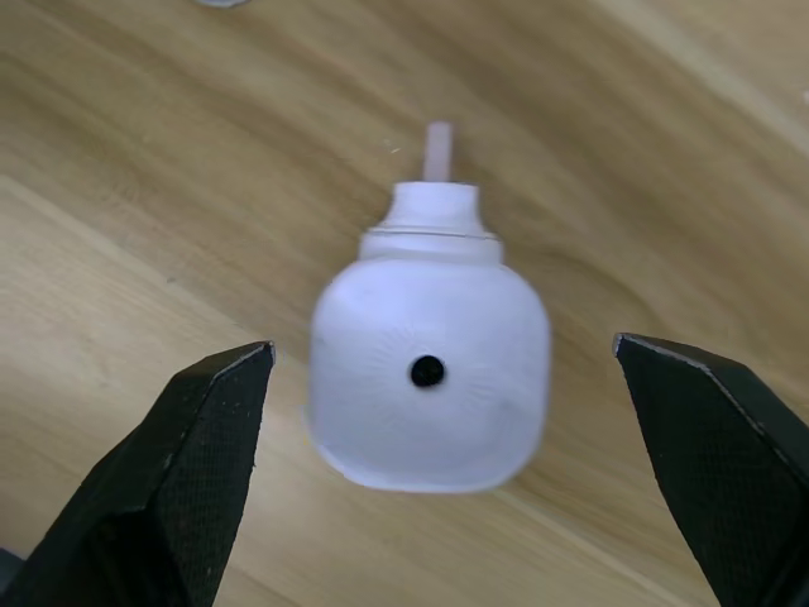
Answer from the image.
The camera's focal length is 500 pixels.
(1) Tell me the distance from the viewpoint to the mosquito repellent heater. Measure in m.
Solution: 0.105 m
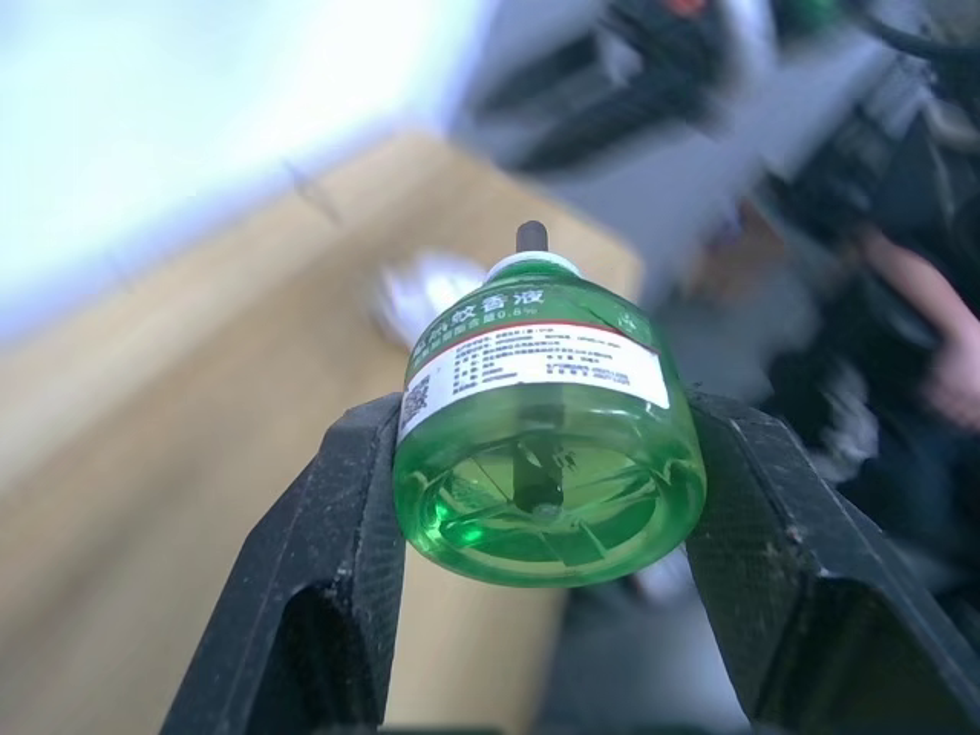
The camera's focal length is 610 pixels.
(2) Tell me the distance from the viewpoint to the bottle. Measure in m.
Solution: 0.068 m
